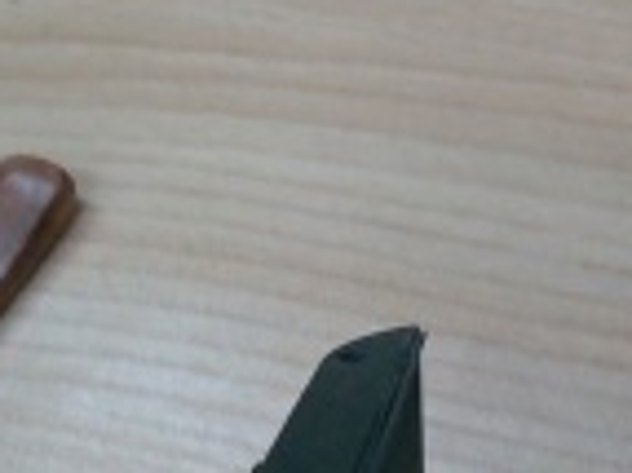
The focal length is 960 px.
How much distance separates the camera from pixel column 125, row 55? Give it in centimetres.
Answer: Estimated at 19.9 cm.
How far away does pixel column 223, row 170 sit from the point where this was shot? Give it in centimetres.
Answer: It's about 17.5 cm away.
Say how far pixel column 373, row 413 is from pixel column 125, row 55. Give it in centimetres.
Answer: Around 13.3 cm, point to point.
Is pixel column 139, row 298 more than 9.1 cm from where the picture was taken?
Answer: yes
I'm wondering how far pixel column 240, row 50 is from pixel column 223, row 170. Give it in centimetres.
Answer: ~2.9 cm
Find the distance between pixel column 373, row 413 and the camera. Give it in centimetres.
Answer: Approximately 8.2 cm.
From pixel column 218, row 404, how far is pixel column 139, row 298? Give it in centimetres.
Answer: Best guess: 2.5 cm.
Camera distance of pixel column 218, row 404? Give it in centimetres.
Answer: 14.7 cm from the camera.
